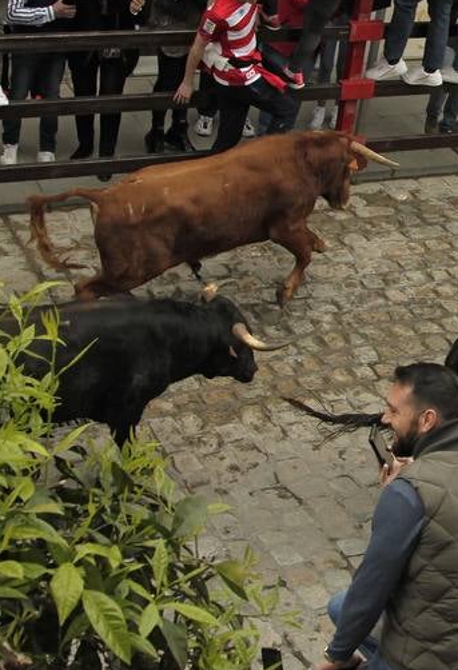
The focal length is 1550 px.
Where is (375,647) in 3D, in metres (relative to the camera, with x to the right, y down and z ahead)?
(0.52, 1.11, 5.59)

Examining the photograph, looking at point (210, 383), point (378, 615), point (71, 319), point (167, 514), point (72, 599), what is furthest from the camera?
point (210, 383)

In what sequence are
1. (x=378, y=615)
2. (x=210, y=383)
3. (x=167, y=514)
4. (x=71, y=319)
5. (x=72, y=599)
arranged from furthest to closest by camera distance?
(x=210, y=383)
(x=71, y=319)
(x=378, y=615)
(x=167, y=514)
(x=72, y=599)

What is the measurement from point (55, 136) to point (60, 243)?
1.07 meters

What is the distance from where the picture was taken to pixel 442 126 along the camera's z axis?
11.6 meters

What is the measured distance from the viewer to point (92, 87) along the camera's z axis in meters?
10.6

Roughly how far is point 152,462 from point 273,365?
559 cm

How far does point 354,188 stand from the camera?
442 inches

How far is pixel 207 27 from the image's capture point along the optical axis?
31.6 feet

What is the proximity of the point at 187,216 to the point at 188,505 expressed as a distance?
542 cm

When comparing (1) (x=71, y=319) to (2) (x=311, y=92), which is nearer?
(1) (x=71, y=319)

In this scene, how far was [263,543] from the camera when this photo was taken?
766 centimetres

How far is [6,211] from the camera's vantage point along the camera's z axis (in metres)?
10.1

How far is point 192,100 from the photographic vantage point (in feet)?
33.6

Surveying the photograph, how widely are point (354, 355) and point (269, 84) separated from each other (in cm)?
194

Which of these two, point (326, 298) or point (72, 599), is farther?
point (326, 298)

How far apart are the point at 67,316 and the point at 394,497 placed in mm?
2541

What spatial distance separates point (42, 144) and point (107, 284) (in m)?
2.01

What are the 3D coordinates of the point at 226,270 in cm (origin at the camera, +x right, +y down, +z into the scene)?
(-2, -41, 992)

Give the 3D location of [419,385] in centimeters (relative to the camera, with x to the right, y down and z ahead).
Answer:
(66, 17, 537)

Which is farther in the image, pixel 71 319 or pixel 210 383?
pixel 210 383

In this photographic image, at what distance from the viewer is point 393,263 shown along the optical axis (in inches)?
407

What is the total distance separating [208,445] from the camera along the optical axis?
832cm
